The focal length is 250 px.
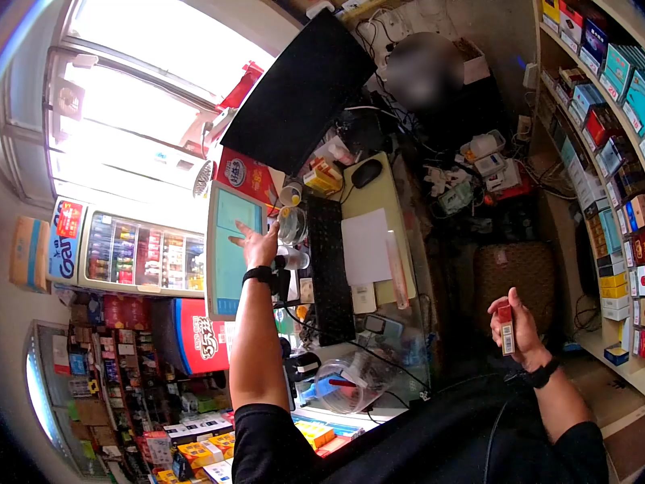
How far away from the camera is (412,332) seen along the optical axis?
29.33 inches

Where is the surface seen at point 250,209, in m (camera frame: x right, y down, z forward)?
(-0.227, -0.102, 0.748)

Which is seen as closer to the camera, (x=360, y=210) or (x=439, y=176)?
(x=360, y=210)

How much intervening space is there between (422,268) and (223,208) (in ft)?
2.266

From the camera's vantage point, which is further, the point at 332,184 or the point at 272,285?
the point at 332,184

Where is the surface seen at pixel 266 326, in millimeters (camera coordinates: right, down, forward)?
(-99, 146, 407)

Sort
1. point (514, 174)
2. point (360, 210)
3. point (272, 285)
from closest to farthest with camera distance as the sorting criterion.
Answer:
point (272, 285)
point (360, 210)
point (514, 174)

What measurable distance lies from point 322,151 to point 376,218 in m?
0.308

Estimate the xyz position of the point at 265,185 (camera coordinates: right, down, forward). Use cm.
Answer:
(-20.5, -20.1, 85.6)

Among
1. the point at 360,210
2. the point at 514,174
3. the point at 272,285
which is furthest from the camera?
the point at 514,174

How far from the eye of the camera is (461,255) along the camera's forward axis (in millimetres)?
1315

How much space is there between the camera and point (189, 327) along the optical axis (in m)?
1.890

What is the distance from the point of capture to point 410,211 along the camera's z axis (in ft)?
2.983

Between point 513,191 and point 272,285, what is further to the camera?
point 513,191

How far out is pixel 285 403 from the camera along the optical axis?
32.2 centimetres

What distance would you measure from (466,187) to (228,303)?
1.074 meters

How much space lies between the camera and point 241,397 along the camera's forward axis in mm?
307

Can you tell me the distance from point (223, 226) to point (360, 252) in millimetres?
405

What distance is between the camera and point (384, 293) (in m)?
0.681

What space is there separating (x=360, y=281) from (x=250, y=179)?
494 mm

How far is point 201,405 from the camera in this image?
2.313 m

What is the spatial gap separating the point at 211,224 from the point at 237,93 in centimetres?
55.7

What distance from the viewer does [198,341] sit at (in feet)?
6.166
